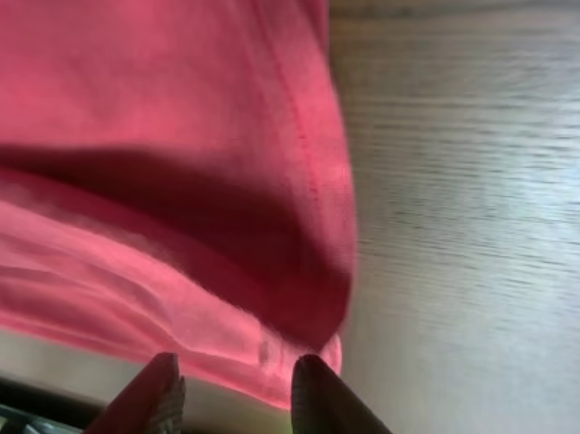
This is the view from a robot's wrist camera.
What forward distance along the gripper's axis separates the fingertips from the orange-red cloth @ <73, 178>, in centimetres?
6.2
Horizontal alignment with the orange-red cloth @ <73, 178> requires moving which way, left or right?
left
